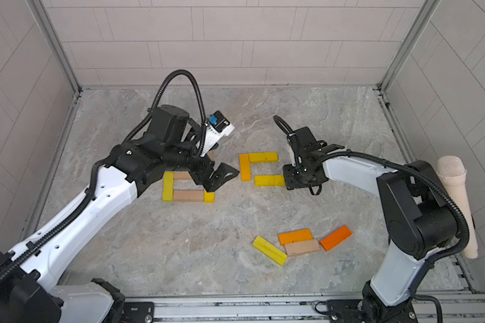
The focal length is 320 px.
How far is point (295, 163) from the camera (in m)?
0.765
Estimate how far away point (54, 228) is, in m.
0.439
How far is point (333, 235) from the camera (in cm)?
89.5
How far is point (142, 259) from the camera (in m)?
0.836
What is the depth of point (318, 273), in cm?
81.6
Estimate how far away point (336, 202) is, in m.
0.938
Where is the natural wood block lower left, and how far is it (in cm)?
(180, 195), 94.3 cm
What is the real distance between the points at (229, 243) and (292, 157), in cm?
33.6
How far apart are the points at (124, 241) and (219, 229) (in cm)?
25.8
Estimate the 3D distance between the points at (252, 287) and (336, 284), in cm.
20.7
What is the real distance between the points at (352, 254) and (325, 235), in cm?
7.8
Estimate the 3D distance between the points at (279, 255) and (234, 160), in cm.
31.7
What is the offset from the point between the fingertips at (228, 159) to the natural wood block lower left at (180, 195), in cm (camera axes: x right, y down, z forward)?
-13.2, 13.3, 20.4
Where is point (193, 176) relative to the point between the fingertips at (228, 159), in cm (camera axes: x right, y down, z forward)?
-7.4, 2.5, -7.0
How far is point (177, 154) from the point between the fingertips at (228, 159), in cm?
15.6
